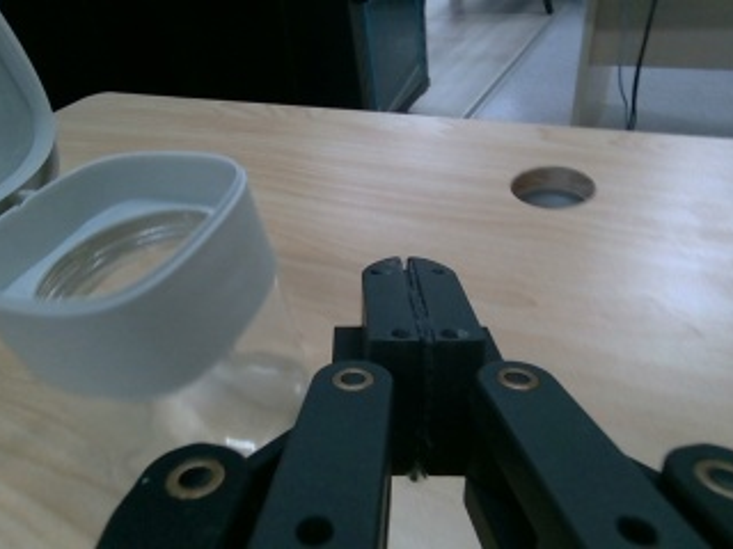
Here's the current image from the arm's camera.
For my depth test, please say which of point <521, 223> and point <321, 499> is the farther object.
Point <521, 223>.
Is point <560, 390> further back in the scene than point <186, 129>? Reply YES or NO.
NO.
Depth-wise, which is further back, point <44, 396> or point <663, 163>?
Point <663, 163>.
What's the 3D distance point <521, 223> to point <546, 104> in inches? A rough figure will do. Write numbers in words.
Sixty-eight inches.
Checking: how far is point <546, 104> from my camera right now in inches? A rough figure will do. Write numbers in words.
Seventy-one inches.
